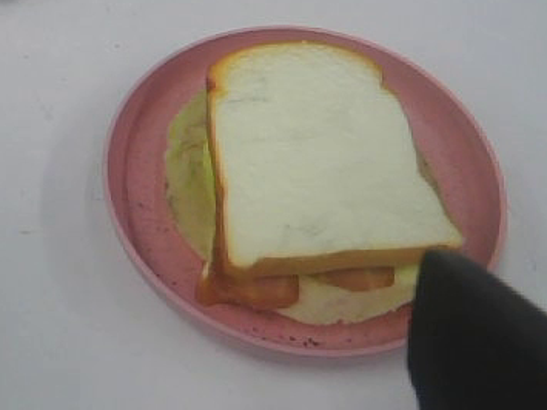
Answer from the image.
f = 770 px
Operator: How far would the fingers have to move in a straight line to touch the round pink plate near (147, 216), in inches? Digits only.
Robot: 11.5
Operator: Could you tell me how far to the left or right the sandwich near (322, 176) is from the fingers, in inches?
Robot: right 2.7
Operator: Along the gripper's pointing direction, would the sandwich near (322, 176) lie beyond a 5 in advance?
Robot: Yep
